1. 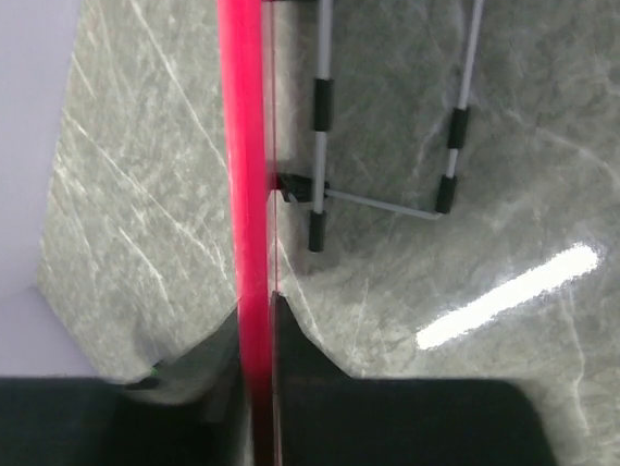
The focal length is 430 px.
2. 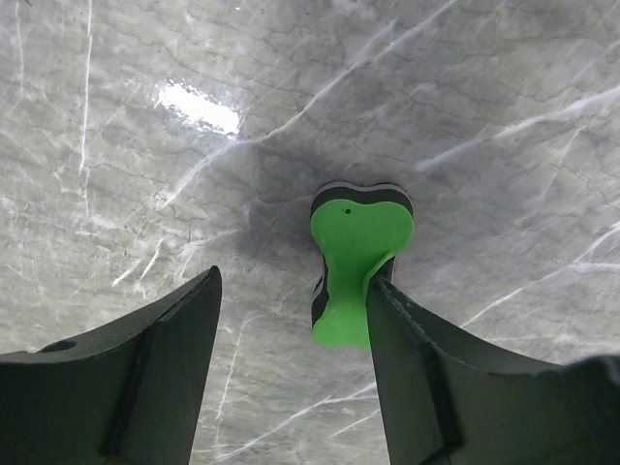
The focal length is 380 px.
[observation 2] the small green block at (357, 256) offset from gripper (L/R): right by 2.4 cm
